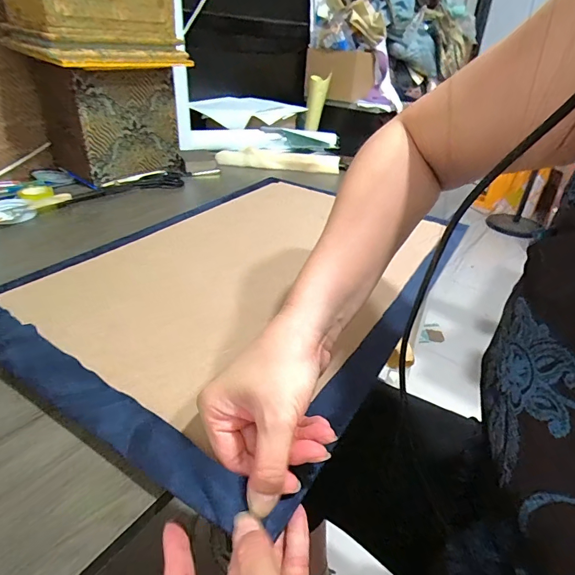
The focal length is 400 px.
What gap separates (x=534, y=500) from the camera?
190 mm

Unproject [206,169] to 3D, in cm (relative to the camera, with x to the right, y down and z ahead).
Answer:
(-17.9, -26.1, 88.5)

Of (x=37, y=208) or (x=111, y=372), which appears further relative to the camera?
(x=37, y=208)

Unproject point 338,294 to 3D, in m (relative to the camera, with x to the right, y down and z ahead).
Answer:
(0.036, 0.005, 0.286)

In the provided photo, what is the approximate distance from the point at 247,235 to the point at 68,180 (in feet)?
1.357

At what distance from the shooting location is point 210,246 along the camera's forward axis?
0.550m

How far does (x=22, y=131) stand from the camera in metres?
0.765

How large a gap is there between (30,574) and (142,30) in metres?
0.796

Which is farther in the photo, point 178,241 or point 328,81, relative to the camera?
point 328,81

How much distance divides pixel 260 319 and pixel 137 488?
0.195 metres

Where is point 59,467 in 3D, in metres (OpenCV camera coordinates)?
(-0.159, 0.126, 0.280)

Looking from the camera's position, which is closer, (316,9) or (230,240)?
(230,240)

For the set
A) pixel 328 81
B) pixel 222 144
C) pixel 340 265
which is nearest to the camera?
pixel 340 265

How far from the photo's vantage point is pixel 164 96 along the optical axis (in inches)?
31.44

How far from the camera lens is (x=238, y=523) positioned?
238 mm

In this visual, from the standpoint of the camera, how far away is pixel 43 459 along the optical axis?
285 mm

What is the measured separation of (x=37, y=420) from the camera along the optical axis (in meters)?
0.313

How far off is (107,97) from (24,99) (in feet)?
0.539

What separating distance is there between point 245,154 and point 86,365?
698mm

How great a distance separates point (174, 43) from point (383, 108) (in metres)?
0.934

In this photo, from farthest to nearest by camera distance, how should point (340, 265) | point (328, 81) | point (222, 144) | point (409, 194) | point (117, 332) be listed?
point (328, 81)
point (222, 144)
point (117, 332)
point (409, 194)
point (340, 265)

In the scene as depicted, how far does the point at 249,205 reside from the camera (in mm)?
708

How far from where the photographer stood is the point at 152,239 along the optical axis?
1.820 ft
